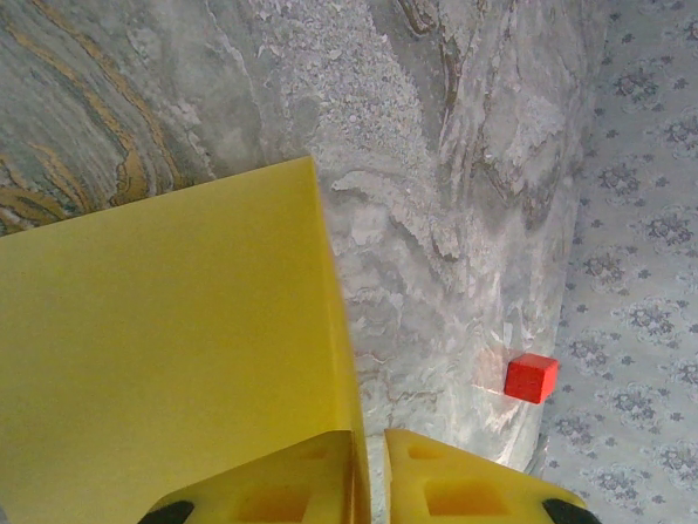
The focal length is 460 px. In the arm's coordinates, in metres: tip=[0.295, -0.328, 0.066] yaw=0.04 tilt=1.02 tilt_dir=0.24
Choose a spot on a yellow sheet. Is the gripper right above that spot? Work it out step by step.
Yellow sheet: pixel (164, 345)
Spot straight below the gripper: (220, 397)
Error right in the picture ≈ -0.012 m
Error up in the picture ≈ 0.019 m
Picture right, in the arm's axes = (cos(yaw), sin(yaw)) = (cos(0.04), sin(0.04)) = (0.999, 0.040)
Picture up, in the arm's axes = (-sin(yaw), cos(yaw)) = (-0.040, 0.999)
Move = error right · picture right + error up · picture up = -0.012 · (0.999, 0.040) + 0.019 · (-0.040, 0.999) = (-0.013, 0.019) m
Target = tip + move = (0.295, -0.328) + (-0.013, 0.019) = (0.282, -0.309) m
Length of the move = √((-0.013)² + 0.019²) = 0.023 m
Lined up (within 0.02 m)? 0.023 ≥ 0.02, so no
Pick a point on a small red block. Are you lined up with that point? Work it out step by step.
Small red block: pixel (532, 374)
Spot straight below the gripper: (220, 397)
Error right in the picture ≈ 0.299 m
Error up in the picture ≈ -0.118 m (as if seen from straight overhead; perspective puts the point's pixel above the landing spot)
Picture right, in the arm's axes = (cos(yaw), sin(yaw)) = (cos(0.04), sin(0.04)) = (0.999, 0.040)
Picture up, in the arm's axes = (-sin(yaw), cos(yaw)) = (-0.040, 0.999)
Move = error right · picture right + error up · picture up = 0.299 · (0.999, 0.040) + (-0.118) · (-0.040, 0.999) = (0.303, -0.106) m
Target = tip + move = (0.295, -0.328) + (0.303, -0.106) = (0.598, -0.434) m
Length of the move = √(0.303² + (-0.106)²) = 0.321 m
Lined up (within 0.02 m)? 0.321 ≥ 0.02, so no
